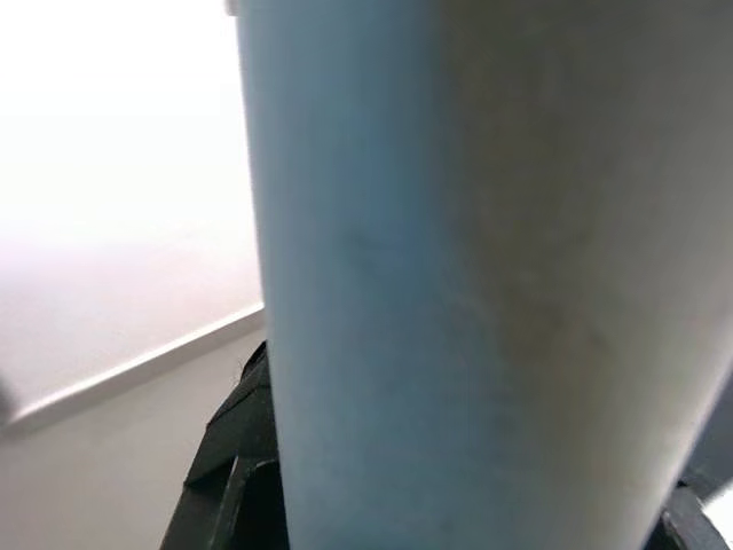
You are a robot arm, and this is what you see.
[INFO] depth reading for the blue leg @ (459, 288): 46 mm
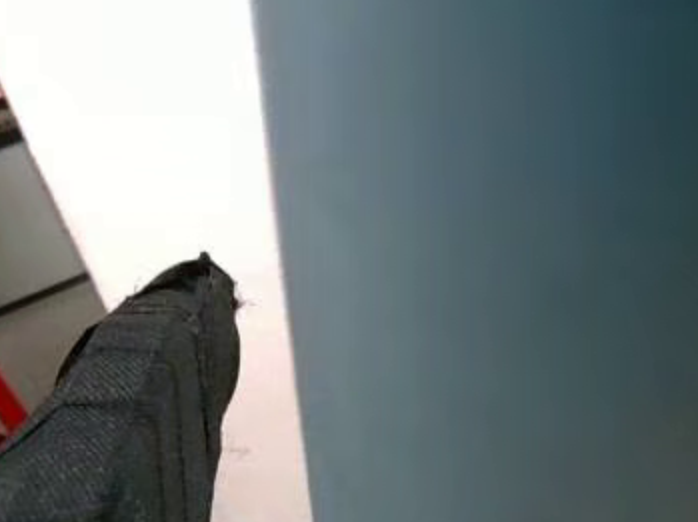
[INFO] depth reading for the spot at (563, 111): 41 mm
